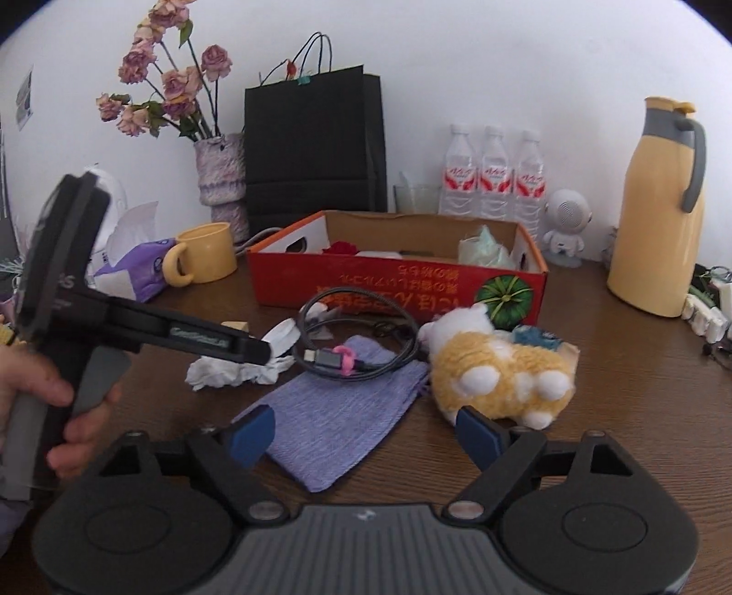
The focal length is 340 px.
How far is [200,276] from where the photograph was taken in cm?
48.2

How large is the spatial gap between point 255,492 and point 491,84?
66.1 cm

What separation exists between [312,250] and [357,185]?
130mm

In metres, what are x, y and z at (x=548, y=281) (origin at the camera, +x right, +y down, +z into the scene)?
(0.269, -0.072, 0.450)

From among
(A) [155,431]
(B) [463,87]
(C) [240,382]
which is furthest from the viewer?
(B) [463,87]

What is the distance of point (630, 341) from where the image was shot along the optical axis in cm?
30.5

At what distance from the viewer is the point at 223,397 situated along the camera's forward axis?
26.4cm

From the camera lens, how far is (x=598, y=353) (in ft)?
0.96

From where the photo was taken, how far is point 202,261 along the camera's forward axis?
18.53 inches

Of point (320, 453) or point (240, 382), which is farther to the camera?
point (240, 382)

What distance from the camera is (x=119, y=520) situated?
4.3cm

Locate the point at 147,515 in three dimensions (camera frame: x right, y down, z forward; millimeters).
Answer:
(-41, 35, 47)

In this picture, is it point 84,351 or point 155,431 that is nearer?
point 84,351

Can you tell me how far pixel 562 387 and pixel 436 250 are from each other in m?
0.38

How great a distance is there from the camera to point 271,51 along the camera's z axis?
524 mm

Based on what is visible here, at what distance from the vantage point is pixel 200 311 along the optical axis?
40.2 centimetres

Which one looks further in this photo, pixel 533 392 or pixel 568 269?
pixel 568 269

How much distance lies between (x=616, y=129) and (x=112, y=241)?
0.85 m

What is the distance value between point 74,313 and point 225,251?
395mm

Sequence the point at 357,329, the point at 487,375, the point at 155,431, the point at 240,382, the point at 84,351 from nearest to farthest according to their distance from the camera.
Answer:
1. the point at 84,351
2. the point at 487,375
3. the point at 155,431
4. the point at 240,382
5. the point at 357,329

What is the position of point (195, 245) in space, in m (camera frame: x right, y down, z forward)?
(-0.259, -0.128, 0.455)

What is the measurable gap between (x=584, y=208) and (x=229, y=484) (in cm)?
60.8

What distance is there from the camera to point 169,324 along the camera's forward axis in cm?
15.9
